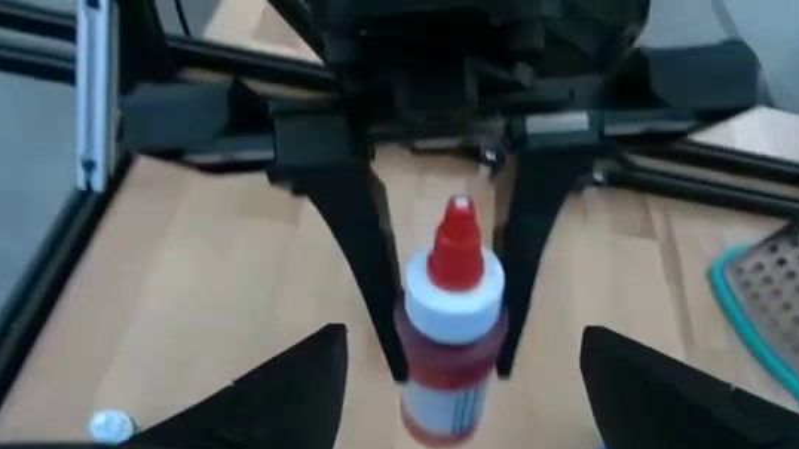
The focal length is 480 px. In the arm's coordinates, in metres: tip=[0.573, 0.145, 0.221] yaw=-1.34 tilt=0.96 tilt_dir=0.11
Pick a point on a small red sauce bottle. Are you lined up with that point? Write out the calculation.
Small red sauce bottle: at (452, 326)
Where the gripper would land if lowered vertically: (428, 417)
Offset right in the picture ≈ 0.000 m
Offset up in the picture ≈ 0.011 m
Picture right, in the arm's axes = (cos(yaw), sin(yaw)) = (cos(-1.34), sin(-1.34)) = (0.229, -0.973)
Picture up, in the arm's axes = (-sin(yaw), cos(yaw)) = (0.973, 0.229)
Move = offset right × picture right + offset up × picture up = 0.000 × (0.229, -0.973) + 0.011 × (0.973, 0.229) = (0.011, 0.003) m
Target = tip + move = (0.573, 0.145) + (0.011, 0.003) = (0.584, 0.148) m
Length of the move = √(0.011² + 0.003²) = 0.011 m
Lined up (within 0.02 m)? 0.011 < 0.02, so yes
